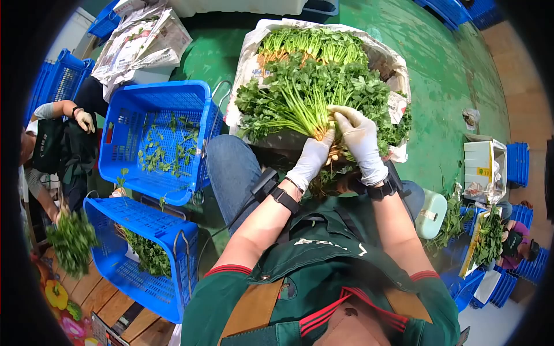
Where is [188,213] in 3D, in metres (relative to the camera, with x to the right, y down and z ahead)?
(-0.484, 0.169, 0.754)

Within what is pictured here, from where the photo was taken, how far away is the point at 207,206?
0.824 m

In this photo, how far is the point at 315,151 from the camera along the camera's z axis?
0.363 meters

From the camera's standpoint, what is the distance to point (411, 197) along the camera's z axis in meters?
0.401

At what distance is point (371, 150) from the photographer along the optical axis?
279 mm

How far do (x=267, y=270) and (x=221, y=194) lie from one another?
0.223 m

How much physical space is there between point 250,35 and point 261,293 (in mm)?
688

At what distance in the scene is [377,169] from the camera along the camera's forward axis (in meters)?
0.287

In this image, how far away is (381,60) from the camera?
1.684ft

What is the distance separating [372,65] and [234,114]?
0.613 m

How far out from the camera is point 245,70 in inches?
17.44

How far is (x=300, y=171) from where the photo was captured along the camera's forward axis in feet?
1.170

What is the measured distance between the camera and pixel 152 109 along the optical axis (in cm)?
73.2

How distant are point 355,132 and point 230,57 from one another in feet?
2.827

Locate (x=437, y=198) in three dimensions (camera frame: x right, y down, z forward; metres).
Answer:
(0.769, 0.101, 0.676)

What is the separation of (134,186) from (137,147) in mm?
340

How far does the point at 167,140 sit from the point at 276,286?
924 mm

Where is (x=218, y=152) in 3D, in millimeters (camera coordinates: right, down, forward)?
(-148, -56, 352)
